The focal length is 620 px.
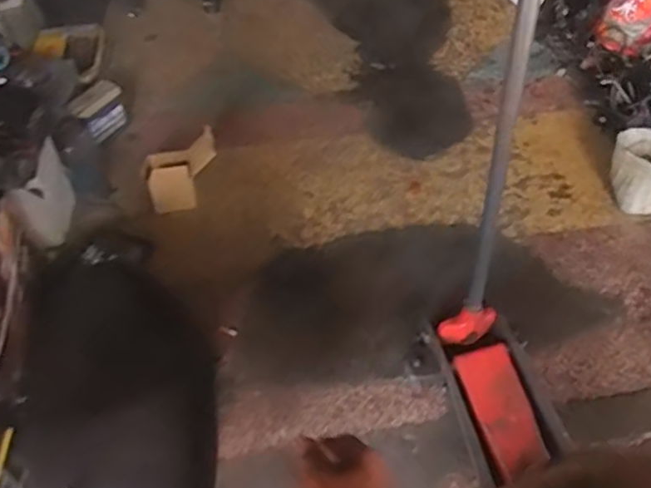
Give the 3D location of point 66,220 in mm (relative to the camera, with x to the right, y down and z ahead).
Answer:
(-717, -65, 1758)

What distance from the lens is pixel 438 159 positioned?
1.952 meters

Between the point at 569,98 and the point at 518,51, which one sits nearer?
the point at 518,51

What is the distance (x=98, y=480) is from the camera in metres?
1.020

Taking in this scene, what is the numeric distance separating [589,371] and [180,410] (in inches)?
38.81

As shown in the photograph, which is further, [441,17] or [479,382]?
[441,17]

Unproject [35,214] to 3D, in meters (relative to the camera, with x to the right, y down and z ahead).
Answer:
(-0.756, -0.076, 1.662)

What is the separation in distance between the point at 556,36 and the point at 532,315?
127.3 centimetres

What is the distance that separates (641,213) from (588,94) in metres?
0.640

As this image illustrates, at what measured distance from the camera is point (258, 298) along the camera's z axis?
1.668 meters

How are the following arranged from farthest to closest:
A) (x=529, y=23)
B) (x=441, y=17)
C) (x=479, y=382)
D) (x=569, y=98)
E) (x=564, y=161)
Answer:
(x=441, y=17) → (x=569, y=98) → (x=564, y=161) → (x=479, y=382) → (x=529, y=23)

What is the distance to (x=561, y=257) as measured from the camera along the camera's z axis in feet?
5.575

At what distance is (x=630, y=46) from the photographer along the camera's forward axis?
209.0 cm

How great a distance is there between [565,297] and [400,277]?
1.521ft

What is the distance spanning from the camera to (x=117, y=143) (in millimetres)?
2169

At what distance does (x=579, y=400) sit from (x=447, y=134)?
94.6cm

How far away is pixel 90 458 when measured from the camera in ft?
3.503

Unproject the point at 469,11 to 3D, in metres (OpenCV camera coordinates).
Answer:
(0.597, -0.964, 2.515)

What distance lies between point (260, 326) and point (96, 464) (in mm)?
620

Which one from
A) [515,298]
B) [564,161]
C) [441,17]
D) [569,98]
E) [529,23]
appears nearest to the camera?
[529,23]

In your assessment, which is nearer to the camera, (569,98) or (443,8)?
(569,98)

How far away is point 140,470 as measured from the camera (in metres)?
1.012

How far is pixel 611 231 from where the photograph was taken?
1.745 m
